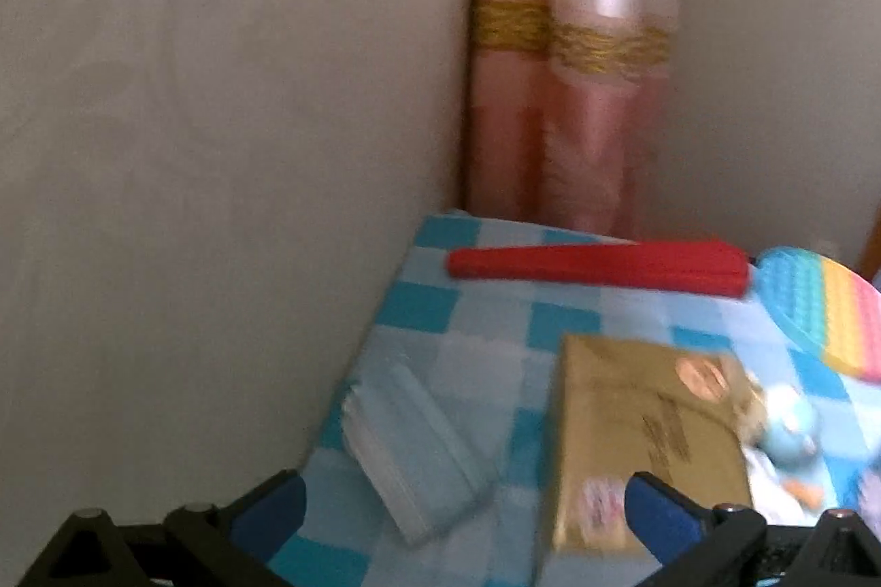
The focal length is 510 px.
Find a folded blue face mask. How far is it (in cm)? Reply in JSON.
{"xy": [414, 454], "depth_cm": 24.8}
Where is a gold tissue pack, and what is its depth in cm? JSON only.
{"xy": [642, 437], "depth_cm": 21.9}
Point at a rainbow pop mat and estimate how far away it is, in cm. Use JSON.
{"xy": [839, 322], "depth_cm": 38.9}
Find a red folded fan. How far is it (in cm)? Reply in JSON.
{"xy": [601, 267], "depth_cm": 41.4}
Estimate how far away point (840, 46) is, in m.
0.730
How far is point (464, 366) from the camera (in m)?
0.339
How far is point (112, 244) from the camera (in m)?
0.112
